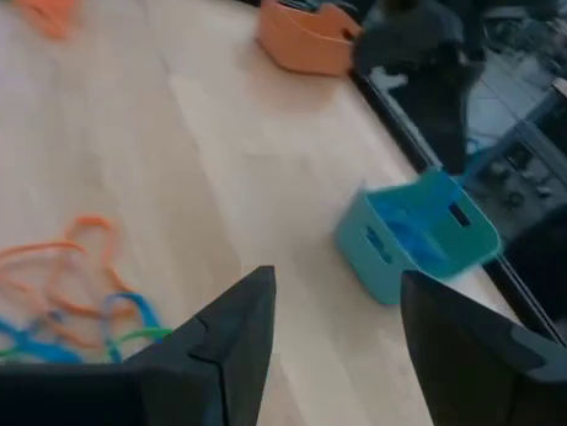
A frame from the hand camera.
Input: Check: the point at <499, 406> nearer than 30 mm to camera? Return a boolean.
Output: False
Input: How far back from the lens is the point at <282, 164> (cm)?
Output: ~38.1 cm
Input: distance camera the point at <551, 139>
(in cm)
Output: ~232.3 cm
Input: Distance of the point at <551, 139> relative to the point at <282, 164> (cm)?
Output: ~257.0 cm
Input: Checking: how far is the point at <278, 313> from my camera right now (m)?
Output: ~0.273 m
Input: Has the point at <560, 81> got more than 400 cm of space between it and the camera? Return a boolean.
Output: False
